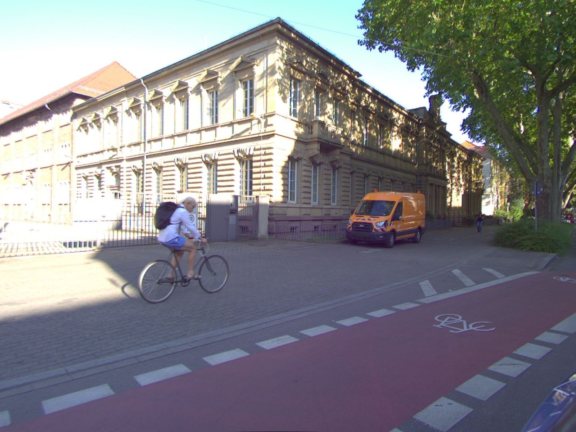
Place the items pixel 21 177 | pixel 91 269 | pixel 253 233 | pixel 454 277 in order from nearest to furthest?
1. pixel 91 269
2. pixel 454 277
3. pixel 253 233
4. pixel 21 177

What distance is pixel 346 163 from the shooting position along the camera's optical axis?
906 inches

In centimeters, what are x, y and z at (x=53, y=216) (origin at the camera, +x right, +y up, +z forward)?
(-693, -2, 1037)

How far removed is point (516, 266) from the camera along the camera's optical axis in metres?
11.1

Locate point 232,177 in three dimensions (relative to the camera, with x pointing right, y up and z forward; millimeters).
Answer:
(-3042, 1997, 19317)

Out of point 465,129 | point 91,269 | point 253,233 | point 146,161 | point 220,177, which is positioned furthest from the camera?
point 465,129

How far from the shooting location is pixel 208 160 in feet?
67.8

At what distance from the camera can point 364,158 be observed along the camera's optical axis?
25994 millimetres

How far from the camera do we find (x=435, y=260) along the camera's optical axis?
11.9m

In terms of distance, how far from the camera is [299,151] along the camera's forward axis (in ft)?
62.3

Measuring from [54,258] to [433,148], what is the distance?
35302 millimetres

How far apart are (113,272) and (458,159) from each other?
48.1 meters

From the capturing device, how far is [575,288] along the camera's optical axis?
24.8 feet

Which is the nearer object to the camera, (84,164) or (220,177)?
(220,177)

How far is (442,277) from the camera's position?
8.82 m

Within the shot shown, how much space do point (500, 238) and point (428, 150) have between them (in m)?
19.5

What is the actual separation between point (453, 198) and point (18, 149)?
53.2 meters

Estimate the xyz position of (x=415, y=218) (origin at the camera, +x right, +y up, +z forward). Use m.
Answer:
(6.12, -0.10, 17.34)

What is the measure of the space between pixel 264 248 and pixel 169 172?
12.3m

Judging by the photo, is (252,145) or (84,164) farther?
(84,164)

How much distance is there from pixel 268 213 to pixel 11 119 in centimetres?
4130

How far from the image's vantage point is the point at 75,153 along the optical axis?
32.3 m

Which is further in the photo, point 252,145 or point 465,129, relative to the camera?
point 465,129
